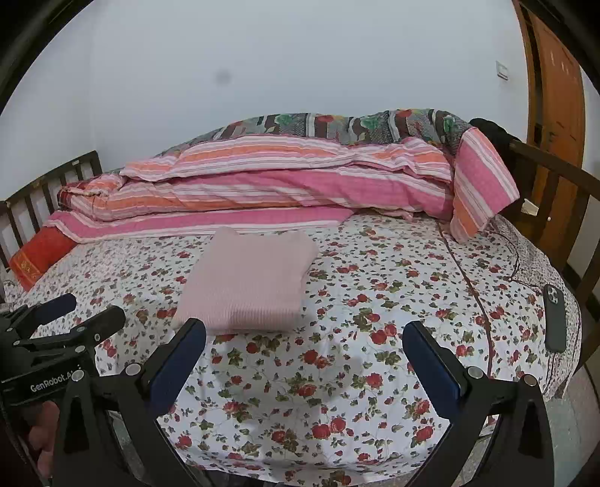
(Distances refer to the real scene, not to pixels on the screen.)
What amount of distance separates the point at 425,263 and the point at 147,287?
57.1cm

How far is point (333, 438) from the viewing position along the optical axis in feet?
0.696

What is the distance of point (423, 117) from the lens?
0.536 meters

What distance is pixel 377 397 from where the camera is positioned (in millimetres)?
237

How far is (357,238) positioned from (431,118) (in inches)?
17.65

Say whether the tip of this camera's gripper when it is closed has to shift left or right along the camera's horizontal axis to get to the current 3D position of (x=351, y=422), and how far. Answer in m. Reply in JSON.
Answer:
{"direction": "right", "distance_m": 0.057}

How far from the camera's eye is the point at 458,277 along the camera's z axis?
1.251 feet

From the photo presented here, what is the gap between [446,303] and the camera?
32.6cm

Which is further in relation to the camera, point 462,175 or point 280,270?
point 462,175

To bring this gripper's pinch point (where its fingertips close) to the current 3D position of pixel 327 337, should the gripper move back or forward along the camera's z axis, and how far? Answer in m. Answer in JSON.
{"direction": "forward", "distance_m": 0.161}

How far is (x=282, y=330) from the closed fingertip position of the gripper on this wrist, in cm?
16.3

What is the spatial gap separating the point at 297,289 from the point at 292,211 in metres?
0.349

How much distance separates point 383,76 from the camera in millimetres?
583

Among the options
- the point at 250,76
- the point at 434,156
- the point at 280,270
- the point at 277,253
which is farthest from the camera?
the point at 250,76

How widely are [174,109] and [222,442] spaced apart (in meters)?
1.084

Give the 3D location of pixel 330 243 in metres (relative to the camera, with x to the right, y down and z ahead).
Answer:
(0.059, -0.027, 0.515)

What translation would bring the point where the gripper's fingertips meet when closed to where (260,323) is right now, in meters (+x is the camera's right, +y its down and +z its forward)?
(-0.056, 0.048, 0.148)

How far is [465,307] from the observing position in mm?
305

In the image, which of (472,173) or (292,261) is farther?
(472,173)

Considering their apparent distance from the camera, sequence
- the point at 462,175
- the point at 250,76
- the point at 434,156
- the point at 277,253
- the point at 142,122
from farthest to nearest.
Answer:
the point at 142,122 > the point at 250,76 > the point at 434,156 > the point at 462,175 > the point at 277,253

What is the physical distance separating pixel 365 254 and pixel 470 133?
1.491 feet

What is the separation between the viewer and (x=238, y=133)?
64.4 cm

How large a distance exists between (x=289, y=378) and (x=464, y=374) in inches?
9.29

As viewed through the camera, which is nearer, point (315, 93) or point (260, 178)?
point (260, 178)

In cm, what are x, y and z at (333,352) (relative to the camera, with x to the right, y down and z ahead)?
(3.7, 12.5, 27.7)

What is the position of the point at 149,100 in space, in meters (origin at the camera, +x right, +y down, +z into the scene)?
(-0.700, -0.704, 0.691)

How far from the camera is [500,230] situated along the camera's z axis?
1.643 feet
